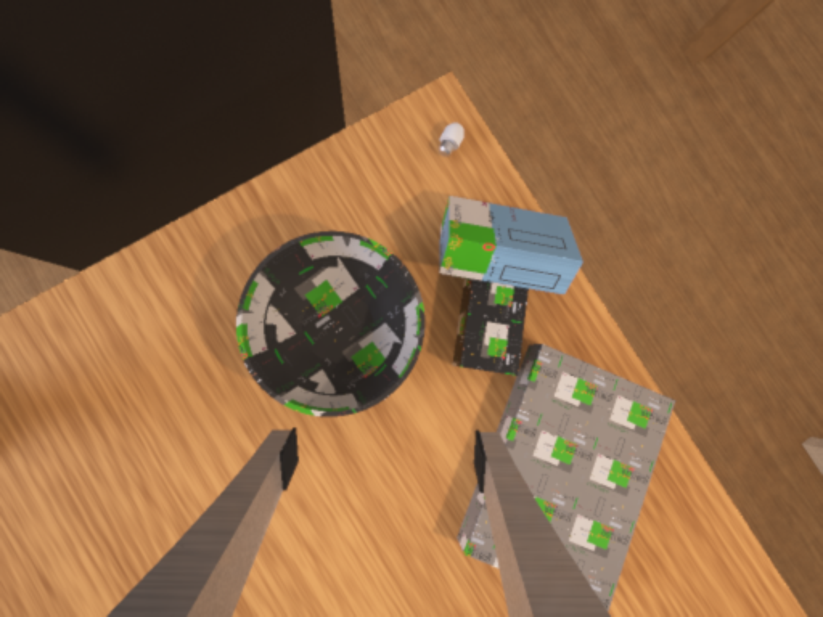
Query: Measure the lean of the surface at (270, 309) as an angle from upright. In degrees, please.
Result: 37 deg
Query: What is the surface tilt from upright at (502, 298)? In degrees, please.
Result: 90 deg
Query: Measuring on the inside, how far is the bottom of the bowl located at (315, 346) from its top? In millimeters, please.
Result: 66 mm
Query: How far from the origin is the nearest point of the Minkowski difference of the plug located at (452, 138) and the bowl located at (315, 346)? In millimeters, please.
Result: 146 mm
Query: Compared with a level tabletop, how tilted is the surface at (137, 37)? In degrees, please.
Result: 90 deg
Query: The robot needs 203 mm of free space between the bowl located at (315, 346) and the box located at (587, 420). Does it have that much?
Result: No
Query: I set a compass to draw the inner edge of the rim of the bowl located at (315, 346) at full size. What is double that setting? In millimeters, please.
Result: 157 mm
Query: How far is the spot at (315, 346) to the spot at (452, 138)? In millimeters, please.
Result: 266 mm
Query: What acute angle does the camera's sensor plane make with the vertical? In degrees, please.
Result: 82 deg
